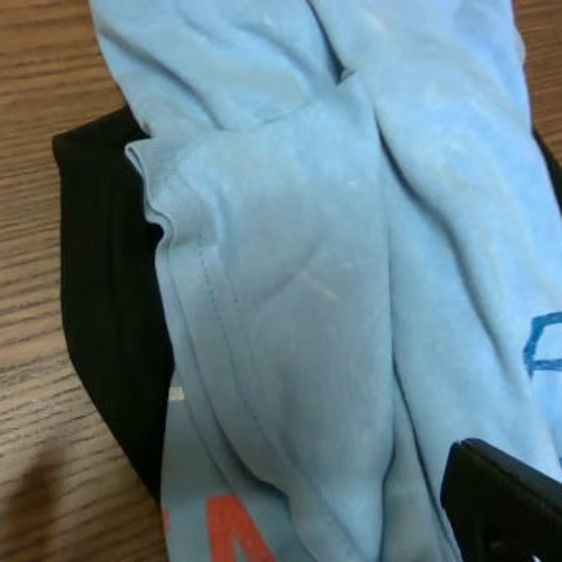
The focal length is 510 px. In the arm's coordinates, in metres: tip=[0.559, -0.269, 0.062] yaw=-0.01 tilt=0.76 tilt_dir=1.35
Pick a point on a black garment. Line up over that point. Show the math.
Black garment: pixel (113, 305)
Where the gripper would land: (183, 458)
Gap right in the image ≈ -0.021 m
Gap up in the image ≈ 0.040 m
Image right, in the arm's axes = (cos(yaw), sin(yaw)) = (cos(-0.01), sin(-0.01)) = (1.000, -0.010)
Image up, in the arm's axes = (-sin(yaw), cos(yaw)) = (0.010, 1.000)
Move = gap right · image right + gap up · image up = -0.021 · (1.000, -0.010) + 0.040 · (0.010, 1.000) = (-0.021, 0.040) m
Target = tip + move = (0.559, -0.269) + (-0.021, 0.040) = (0.538, -0.229) m
Distance to move = √((-0.021)² + 0.040²) = 0.045 m
Lined up already (within 0.02 m)? 0.045 ≥ 0.02, so no
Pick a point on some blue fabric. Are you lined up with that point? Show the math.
Blue fabric: pixel (366, 270)
Where the gripper would land: (183, 458)
Gap right in the image ≈ 0.050 m
Gap up in the image ≈ 0.053 m
Image right, in the arm's axes = (cos(yaw), sin(yaw)) = (cos(-0.01), sin(-0.01)) = (1.000, -0.010)
Image up, in the arm's axes = (-sin(yaw), cos(yaw)) = (0.010, 1.000)
Move = gap right · image right + gap up · image up = 0.050 · (1.000, -0.010) + 0.053 · (0.010, 1.000) = (0.051, 0.052) m
Target = tip + move = (0.559, -0.269) + (0.051, 0.052) = (0.610, -0.217) m
Distance to move = √(0.051² + 0.052²) = 0.073 m
Lined up (within 0.02 m)? 0.073 ≥ 0.02, so no
